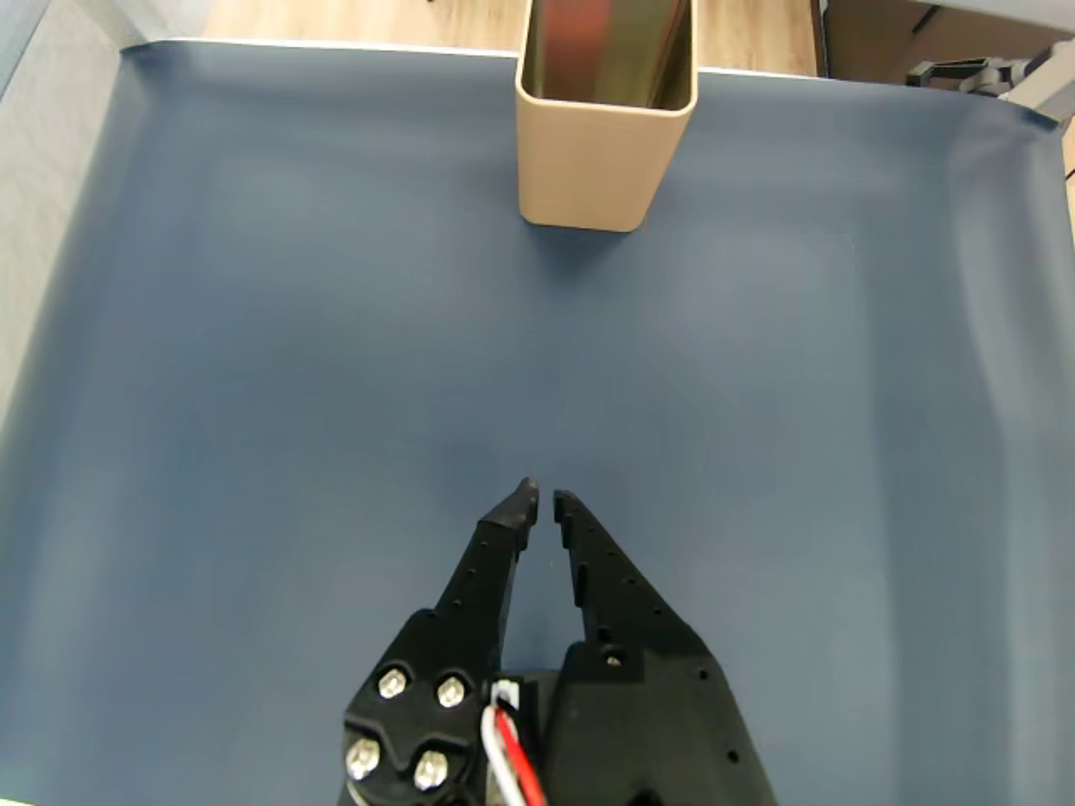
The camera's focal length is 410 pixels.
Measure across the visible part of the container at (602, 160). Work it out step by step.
True size ≈ 7.5 cm
Opposite edges: (516, 116), (691, 116)
Apparent size = 691 - 516 = 175 px
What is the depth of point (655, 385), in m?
0.23
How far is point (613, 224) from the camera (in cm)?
23.9
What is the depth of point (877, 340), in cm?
23.4
